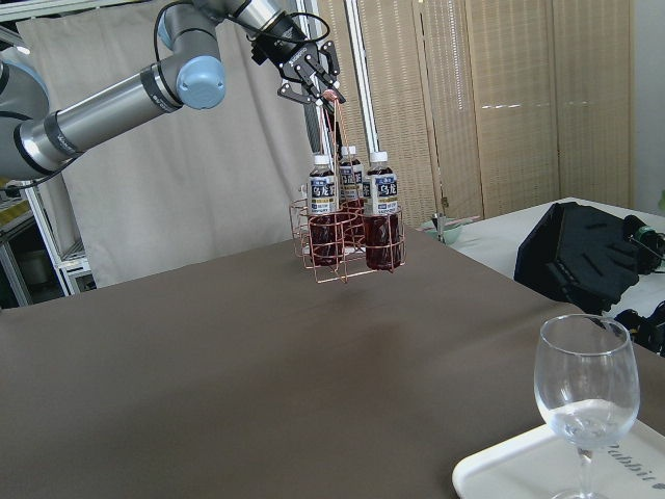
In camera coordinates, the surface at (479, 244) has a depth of 56.8 in.
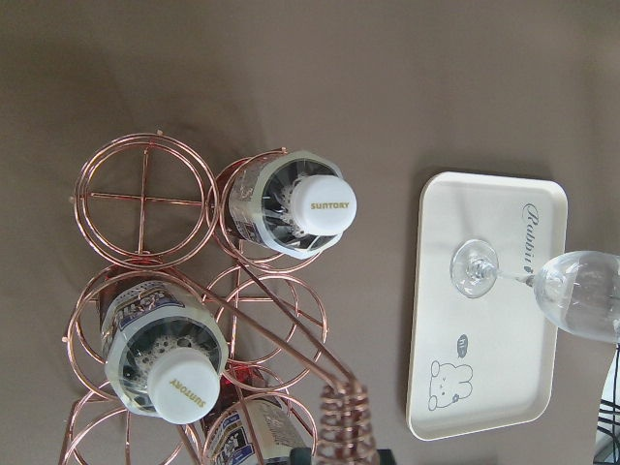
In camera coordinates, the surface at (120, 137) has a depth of 14.8 in.
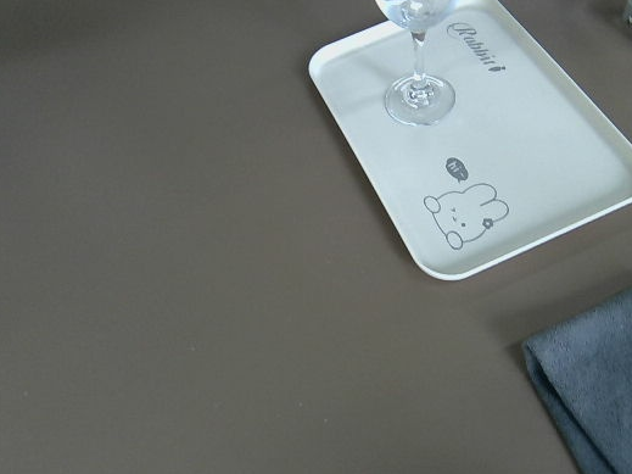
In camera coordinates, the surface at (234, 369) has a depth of 18.1 in.
